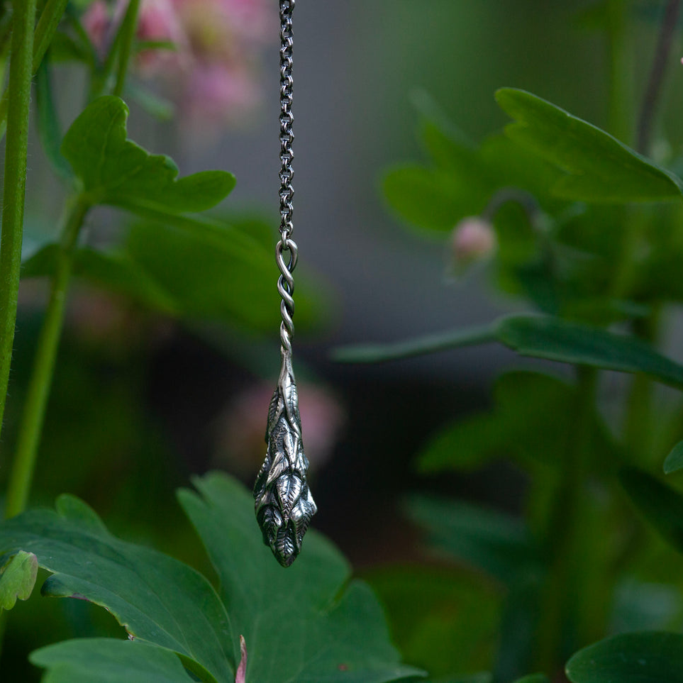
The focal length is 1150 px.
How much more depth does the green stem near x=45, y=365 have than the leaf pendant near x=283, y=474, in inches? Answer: 1.1in
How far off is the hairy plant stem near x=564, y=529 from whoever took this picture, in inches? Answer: 9.0in
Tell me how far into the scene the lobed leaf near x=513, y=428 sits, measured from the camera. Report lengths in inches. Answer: 9.4in
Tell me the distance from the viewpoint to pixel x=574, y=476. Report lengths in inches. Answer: 8.9in
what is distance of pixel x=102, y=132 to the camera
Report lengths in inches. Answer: 6.8in
